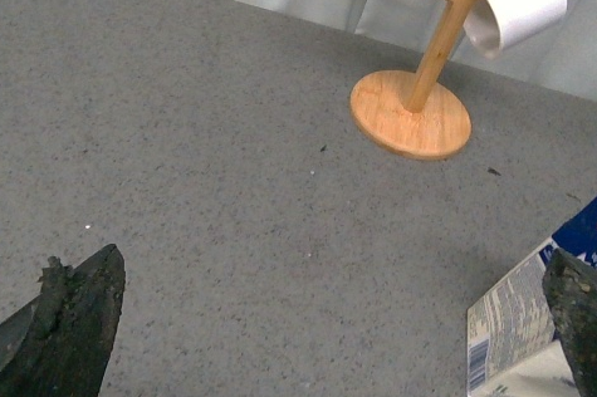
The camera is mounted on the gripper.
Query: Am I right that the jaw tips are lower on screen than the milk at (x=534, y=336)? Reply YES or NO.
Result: NO
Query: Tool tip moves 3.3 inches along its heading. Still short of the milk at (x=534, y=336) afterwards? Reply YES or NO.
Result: YES
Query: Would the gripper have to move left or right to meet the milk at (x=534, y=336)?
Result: right
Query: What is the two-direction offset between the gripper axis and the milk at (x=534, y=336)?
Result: right by 5.4 inches, then down by 6.4 inches
